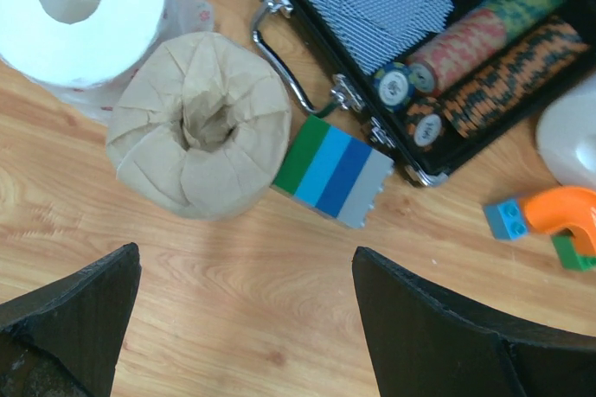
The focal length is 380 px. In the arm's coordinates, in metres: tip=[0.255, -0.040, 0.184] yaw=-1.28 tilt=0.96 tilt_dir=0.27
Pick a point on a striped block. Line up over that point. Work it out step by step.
Striped block: pixel (335, 172)
Spot straight below the gripper: (240, 244)
Offset right in the picture ≈ 0.074 m
Offset up in the picture ≈ 0.057 m
Picture right, in the arm's axes = (cos(yaw), sin(yaw)) = (cos(-1.28), sin(-1.28)) = (0.287, -0.958)
Picture up, in the arm's axes = (-sin(yaw), cos(yaw)) = (0.958, 0.287)
Move = offset right × picture right + offset up × picture up = 0.074 × (0.287, -0.958) + 0.057 × (0.958, 0.287) = (0.076, -0.055) m
Target = tip + move = (0.255, -0.040) + (0.076, -0.055) = (0.331, -0.095) m
Length of the move = √(0.076² + (-0.055)²) = 0.094 m
Lined up to begin with (within 0.02 m)? 0.094 ≥ 0.02, so no
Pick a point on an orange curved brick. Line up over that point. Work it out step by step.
Orange curved brick: pixel (569, 208)
Spot straight below the gripper: (240, 244)
Offset right in the picture ≈ 0.263 m
Offset up in the picture ≈ 0.031 m
Picture right, in the arm's axes = (cos(yaw), sin(yaw)) = (cos(-1.28), sin(-1.28)) = (0.287, -0.958)
Picture up, in the arm's axes = (-sin(yaw), cos(yaw)) = (0.958, 0.287)
Move = offset right × picture right + offset up × picture up = 0.263 × (0.287, -0.958) + 0.031 × (0.958, 0.287) = (0.105, -0.243) m
Target = tip + move = (0.255, -0.040) + (0.105, -0.243) = (0.360, -0.283) m
Length of the move = √(0.105² + (-0.243)²) = 0.265 m
Lined up to begin with (within 0.02 m)? 0.265 ≥ 0.02, so no
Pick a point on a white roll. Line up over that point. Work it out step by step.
White roll: pixel (78, 43)
Spot straight below the gripper: (240, 244)
Offset right in the picture ≈ -0.093 m
Offset up in the picture ≈ 0.114 m
Picture right, in the arm's axes = (cos(yaw), sin(yaw)) = (cos(-1.28), sin(-1.28)) = (0.287, -0.958)
Picture up, in the arm's axes = (-sin(yaw), cos(yaw)) = (0.958, 0.287)
Move = offset right × picture right + offset up × picture up = -0.093 × (0.287, -0.958) + 0.114 × (0.958, 0.287) = (0.083, 0.122) m
Target = tip + move = (0.255, -0.040) + (0.083, 0.122) = (0.338, 0.082) m
Length of the move = √(0.083² + 0.122²) = 0.148 m
Lined up to begin with (within 0.02 m)? 0.148 ≥ 0.02, so no
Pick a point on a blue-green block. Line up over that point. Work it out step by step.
Blue-green block: pixel (505, 218)
Spot straight below the gripper: (240, 244)
Offset right in the picture ≈ 0.222 m
Offset up in the picture ≈ 0.023 m
Picture right, in the arm's axes = (cos(yaw), sin(yaw)) = (cos(-1.28), sin(-1.28)) = (0.287, -0.958)
Picture up, in the arm's axes = (-sin(yaw), cos(yaw)) = (0.958, 0.287)
Move = offset right × picture right + offset up × picture up = 0.222 × (0.287, -0.958) + 0.023 × (0.958, 0.287) = (0.086, -0.206) m
Target = tip + move = (0.255, -0.040) + (0.086, -0.206) = (0.341, -0.246) m
Length of the move = √(0.086² + (-0.206)²) = 0.223 m
Lined up to begin with (within 0.02 m)? 0.223 ≥ 0.02, so no
